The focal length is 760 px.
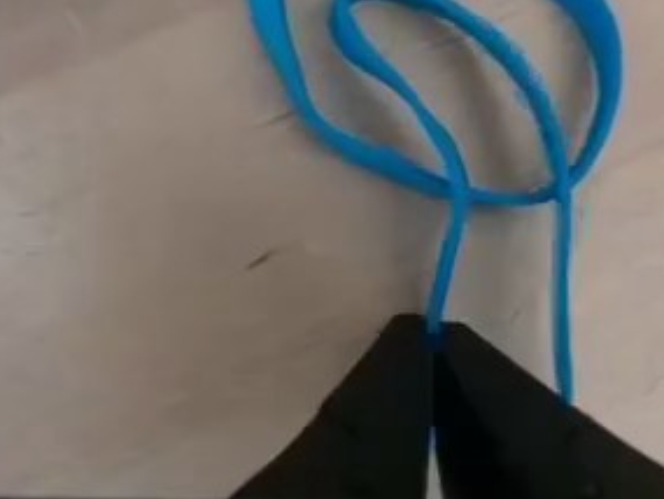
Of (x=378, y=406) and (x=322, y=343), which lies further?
(x=322, y=343)

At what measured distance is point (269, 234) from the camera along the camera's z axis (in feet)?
0.333

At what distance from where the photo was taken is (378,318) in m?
0.107

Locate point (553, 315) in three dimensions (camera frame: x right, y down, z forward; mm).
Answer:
(34, 10, 117)

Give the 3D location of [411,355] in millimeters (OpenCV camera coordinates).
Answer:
(10, 13, 92)

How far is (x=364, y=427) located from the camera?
0.073m

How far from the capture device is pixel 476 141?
111 mm

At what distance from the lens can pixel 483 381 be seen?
85 mm

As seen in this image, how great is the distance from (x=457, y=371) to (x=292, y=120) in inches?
1.57

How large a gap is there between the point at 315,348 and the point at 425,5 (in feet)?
0.167

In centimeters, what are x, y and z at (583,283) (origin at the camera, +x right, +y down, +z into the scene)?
(3.9, 0.5, 11.7)

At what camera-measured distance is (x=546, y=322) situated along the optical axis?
11.6cm

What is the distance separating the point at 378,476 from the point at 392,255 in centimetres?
4.6

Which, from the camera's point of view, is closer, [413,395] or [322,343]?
[413,395]

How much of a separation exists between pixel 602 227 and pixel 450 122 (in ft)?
0.099

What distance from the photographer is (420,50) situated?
0.109 m

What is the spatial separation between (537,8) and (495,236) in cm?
3.5

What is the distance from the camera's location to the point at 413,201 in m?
0.106

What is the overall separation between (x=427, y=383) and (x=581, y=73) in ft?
0.191

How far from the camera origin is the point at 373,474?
64 mm

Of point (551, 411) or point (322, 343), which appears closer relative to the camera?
point (551, 411)
